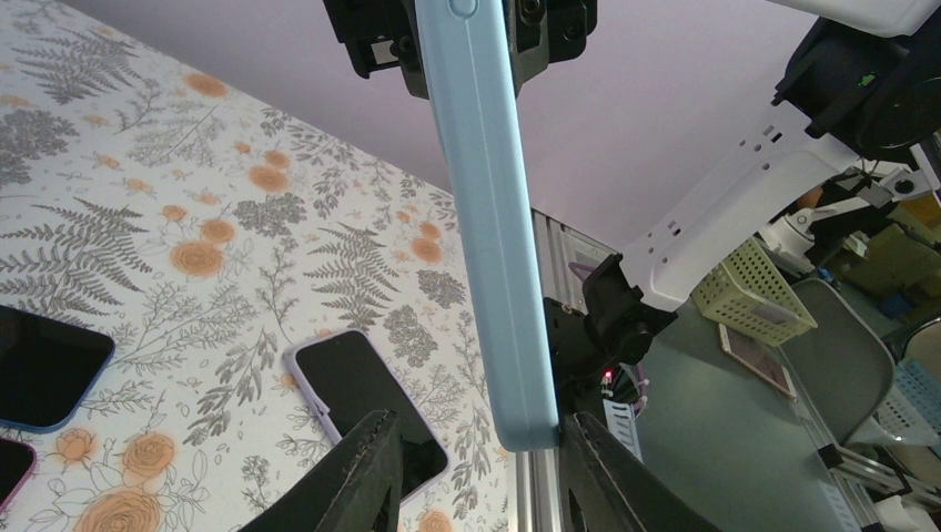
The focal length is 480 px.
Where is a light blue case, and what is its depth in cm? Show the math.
Position in the image: (462, 30)
Opposite edges: (460, 227), (529, 217)
Apparent size = √((529 - 460)² + (227 - 217)²) = 70 px
Actual size ≈ 1.1 cm
Distance = focal length · actual size / apparent size = 480 · 1.1 / 70 = 7.5 cm
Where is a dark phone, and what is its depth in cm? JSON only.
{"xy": [24, 462], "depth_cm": 26.5}
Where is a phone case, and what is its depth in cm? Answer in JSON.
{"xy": [322, 410], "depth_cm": 36.9}
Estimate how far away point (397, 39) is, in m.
0.19
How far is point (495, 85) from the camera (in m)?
0.07
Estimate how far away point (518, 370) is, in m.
0.09
